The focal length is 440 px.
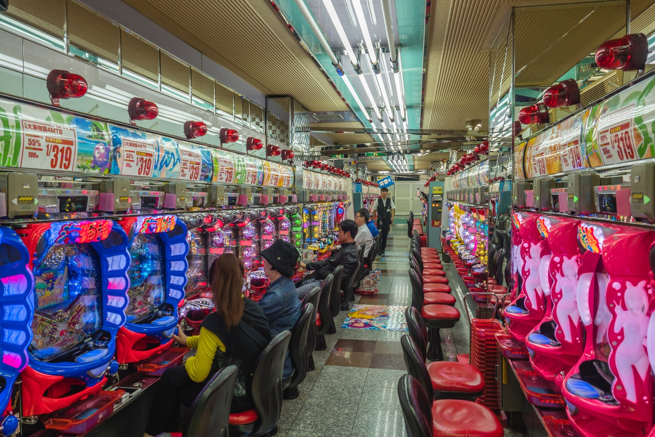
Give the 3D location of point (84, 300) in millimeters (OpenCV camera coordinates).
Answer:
(-1265, 429, 2271)

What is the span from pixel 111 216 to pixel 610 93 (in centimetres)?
252

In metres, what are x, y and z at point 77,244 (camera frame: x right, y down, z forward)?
(-1.30, 0.13, 2.27)

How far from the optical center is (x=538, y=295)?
2479 millimetres

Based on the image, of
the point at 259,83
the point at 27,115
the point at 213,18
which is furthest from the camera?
the point at 259,83

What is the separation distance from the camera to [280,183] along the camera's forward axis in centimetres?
557

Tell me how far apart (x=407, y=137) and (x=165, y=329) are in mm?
8671

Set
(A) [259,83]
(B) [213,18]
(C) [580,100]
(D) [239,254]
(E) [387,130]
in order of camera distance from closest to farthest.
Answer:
1. (C) [580,100]
2. (B) [213,18]
3. (D) [239,254]
4. (A) [259,83]
5. (E) [387,130]

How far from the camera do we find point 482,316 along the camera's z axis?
3.60 metres

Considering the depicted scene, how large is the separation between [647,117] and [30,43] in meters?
2.82

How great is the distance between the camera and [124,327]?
2.39 metres

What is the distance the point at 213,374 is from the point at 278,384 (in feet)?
1.26

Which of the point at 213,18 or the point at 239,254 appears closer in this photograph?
the point at 213,18

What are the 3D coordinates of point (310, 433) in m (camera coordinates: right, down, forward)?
(-0.12, 1.50, 3.05)

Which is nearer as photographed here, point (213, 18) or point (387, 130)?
point (213, 18)

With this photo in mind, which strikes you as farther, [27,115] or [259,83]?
[259,83]

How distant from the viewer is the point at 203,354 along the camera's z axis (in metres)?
2.38

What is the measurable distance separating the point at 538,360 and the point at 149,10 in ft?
12.3

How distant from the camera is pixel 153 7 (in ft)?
11.5

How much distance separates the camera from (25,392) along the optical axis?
1.78 metres

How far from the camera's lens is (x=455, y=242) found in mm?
8586

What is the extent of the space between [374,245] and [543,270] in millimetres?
5331

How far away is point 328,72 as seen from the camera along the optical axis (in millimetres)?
5301
